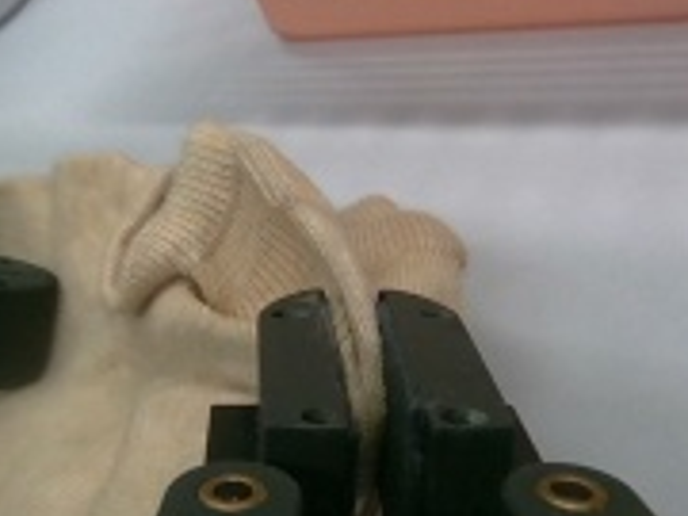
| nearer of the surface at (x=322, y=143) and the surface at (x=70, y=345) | surface at (x=70, y=345) |
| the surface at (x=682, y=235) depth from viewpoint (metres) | 0.156 |
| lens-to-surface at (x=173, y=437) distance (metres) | 0.133 |
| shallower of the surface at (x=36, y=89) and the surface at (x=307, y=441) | surface at (x=307, y=441) |
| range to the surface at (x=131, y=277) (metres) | 0.147 |
